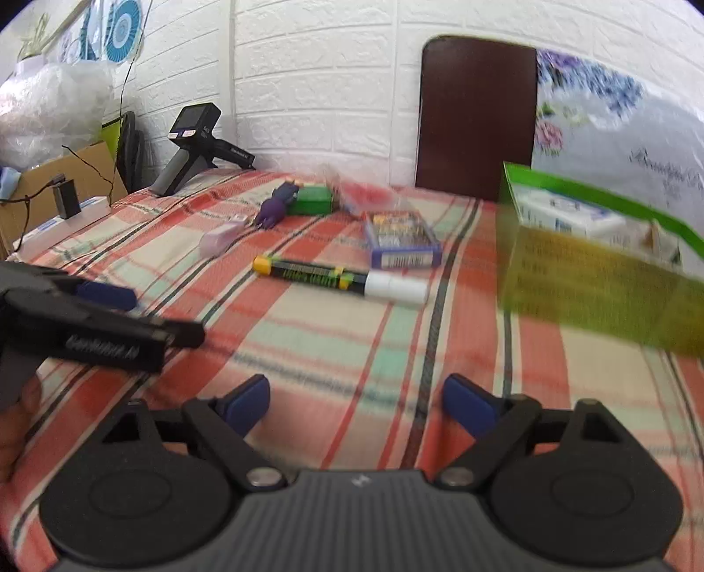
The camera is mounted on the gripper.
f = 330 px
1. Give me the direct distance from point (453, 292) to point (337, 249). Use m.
0.111
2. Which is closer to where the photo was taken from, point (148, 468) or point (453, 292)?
point (148, 468)
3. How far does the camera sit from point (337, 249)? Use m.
0.283
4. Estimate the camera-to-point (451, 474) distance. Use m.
0.057
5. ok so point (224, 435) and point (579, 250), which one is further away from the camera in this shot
point (579, 250)
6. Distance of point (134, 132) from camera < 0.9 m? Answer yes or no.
yes
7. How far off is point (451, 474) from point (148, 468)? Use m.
0.061
